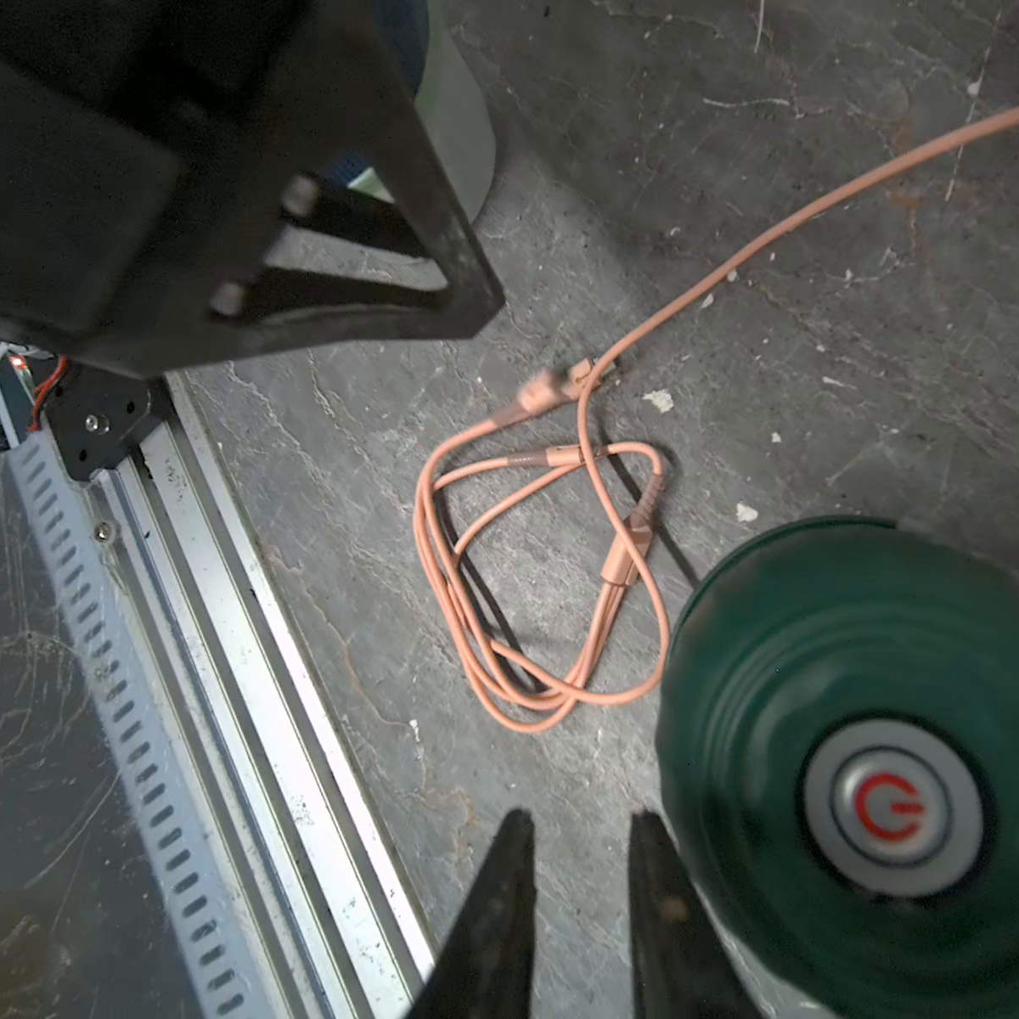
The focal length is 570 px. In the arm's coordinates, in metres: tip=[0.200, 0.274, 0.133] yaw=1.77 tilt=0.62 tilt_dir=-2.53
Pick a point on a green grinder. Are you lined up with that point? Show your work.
Green grinder: at (909, 794)
Going straight down, the gripper lands at: (682, 689)
Error right in the image: about 0.050 m
Error up in the image: about 0.009 m, ignoring height (the point only appears below the landing spot because of the viewpoint)
Image right, in the arm's axes = (cos(yaw), sin(yaw)) = (cos(1.77), sin(1.77)) = (-0.198, 0.980)
Image up, in the arm's axes = (-sin(yaw), cos(yaw)) = (-0.980, -0.198)
Move = error right * image right + error up * image up = 0.050 * (-0.198, 0.980) + 0.009 * (-0.980, -0.198) = (-0.019, 0.047) m
Target = tip + move = (0.200, 0.274) + (-0.019, 0.047) = (0.181, 0.321) m
Length of the move = sqrt((-0.019)^2 + 0.047^2) = 0.051 m
Lined up (within 0.02 m)? 0.051 >= 0.02, so no
